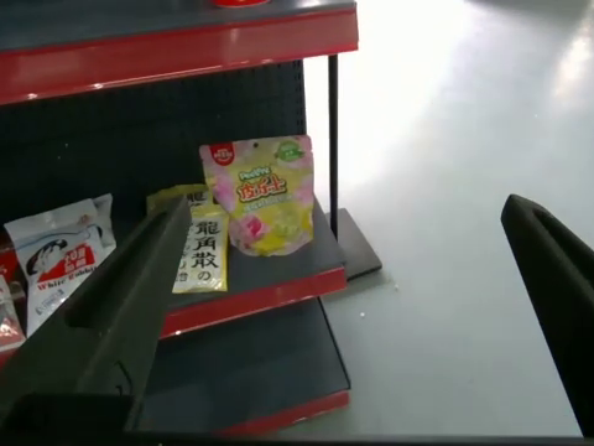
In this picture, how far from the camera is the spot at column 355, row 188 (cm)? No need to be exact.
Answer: 162
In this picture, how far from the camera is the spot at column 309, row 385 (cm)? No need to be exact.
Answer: 99
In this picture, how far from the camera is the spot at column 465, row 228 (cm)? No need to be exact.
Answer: 148
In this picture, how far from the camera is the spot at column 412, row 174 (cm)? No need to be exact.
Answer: 168
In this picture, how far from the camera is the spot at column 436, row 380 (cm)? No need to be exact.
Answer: 111
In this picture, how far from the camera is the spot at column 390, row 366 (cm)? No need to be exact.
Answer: 114
